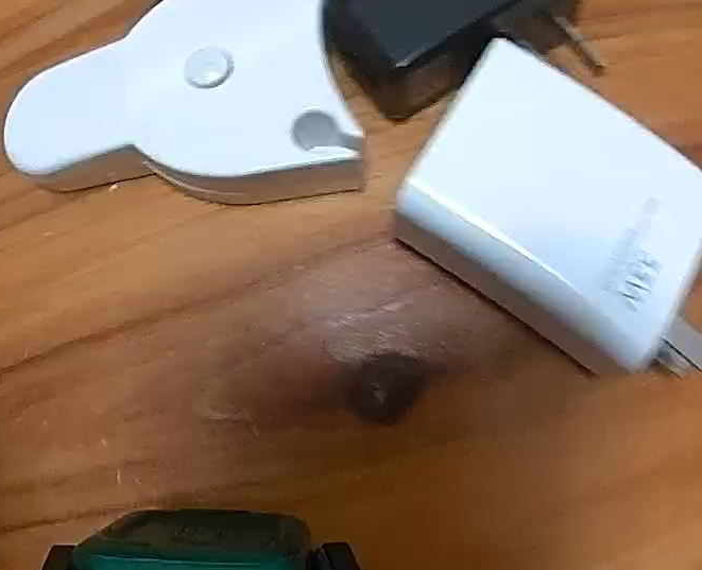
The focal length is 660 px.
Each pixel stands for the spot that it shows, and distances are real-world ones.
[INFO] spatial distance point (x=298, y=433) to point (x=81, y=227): 7 cm
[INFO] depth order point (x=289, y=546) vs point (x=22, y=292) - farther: point (x=22, y=292)
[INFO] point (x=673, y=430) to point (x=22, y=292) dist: 16 cm
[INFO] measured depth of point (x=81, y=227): 15 cm
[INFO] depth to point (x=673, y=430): 13 cm
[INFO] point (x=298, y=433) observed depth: 14 cm
